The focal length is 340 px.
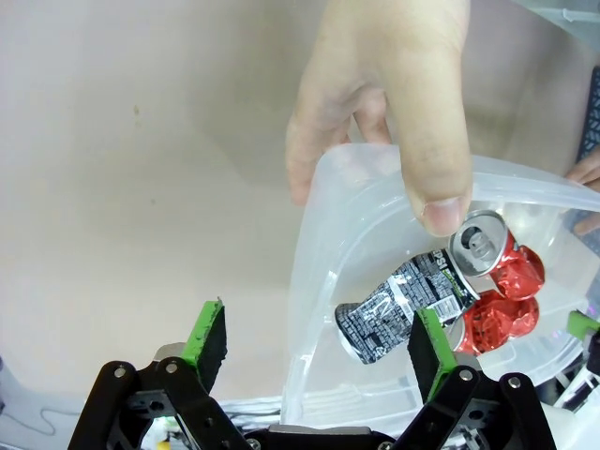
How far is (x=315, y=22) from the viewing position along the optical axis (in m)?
0.27

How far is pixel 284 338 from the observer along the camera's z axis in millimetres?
435

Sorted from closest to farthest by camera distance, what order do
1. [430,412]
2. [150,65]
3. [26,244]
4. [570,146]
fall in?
1. [430,412]
2. [150,65]
3. [26,244]
4. [570,146]

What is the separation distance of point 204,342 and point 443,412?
0.08 metres

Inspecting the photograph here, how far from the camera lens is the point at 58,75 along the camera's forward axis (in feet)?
0.78

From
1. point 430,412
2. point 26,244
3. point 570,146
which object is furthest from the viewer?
point 570,146

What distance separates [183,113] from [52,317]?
0.32 m

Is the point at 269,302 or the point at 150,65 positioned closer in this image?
the point at 150,65

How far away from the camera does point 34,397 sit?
0.42m

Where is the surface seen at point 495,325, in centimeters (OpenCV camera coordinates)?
(15.6, 7.7, 23.4)

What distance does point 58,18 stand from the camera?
0.21 meters

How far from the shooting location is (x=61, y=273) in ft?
1.08

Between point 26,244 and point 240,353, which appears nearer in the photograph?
point 26,244

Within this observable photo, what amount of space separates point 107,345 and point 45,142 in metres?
0.27

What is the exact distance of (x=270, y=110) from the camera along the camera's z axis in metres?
0.30

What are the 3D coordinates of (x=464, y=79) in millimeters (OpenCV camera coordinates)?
(179, -164, 316)

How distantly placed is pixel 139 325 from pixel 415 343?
14.29 inches

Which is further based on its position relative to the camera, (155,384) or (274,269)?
(274,269)

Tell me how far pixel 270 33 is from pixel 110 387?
289 mm

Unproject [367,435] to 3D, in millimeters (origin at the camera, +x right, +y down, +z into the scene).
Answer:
(17, 51, 73)

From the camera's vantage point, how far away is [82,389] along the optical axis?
42.2cm

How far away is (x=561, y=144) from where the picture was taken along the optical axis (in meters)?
0.38

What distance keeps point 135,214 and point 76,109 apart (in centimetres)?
12.3
